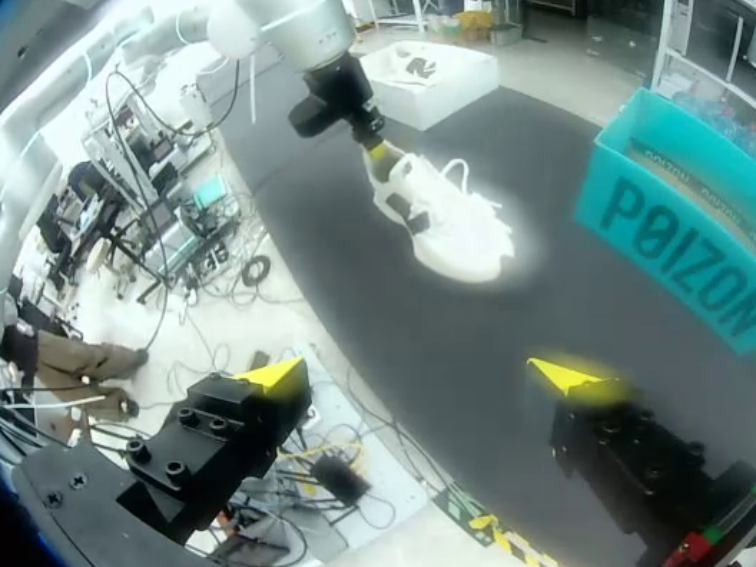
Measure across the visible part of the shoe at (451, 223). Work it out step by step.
True span ≈ 20.2 cm
Endpoints: (401, 157), (493, 278)
Apparent span = √((493 − 401)² + (278 − 157)²) = 152 px
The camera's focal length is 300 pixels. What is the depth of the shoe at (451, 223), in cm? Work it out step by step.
Distance from the camera = focal length × true span ÷ apparent span = 300 × 20.2 ÷ 152 = 39.9 cm
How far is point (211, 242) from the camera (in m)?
1.656
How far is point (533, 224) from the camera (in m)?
0.458
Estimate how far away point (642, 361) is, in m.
0.307
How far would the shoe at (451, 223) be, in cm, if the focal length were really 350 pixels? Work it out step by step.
Distance from the camera = focal length × true span ÷ apparent span = 350 × 20.2 ÷ 152 = 46.5 cm
